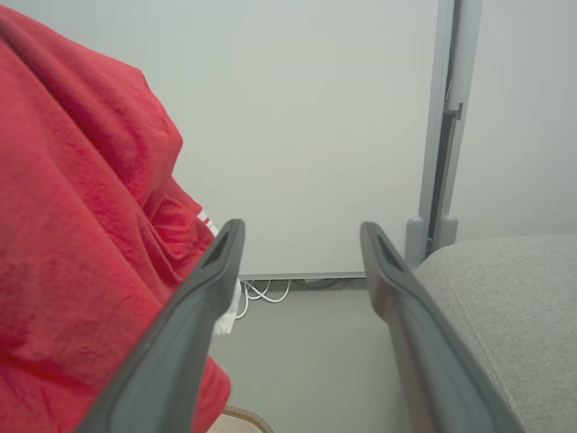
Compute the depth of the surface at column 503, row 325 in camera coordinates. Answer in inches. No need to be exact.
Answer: 11 in or so.
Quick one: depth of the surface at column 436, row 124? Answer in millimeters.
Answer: About 600 mm.
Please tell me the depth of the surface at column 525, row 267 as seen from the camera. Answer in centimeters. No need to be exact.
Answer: I'd estimate 33 cm.
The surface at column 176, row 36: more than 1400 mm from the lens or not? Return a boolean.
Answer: False
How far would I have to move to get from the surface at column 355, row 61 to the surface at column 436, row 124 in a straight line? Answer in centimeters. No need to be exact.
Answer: Around 21 cm, point to point.
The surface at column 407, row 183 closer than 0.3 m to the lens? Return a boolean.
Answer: False
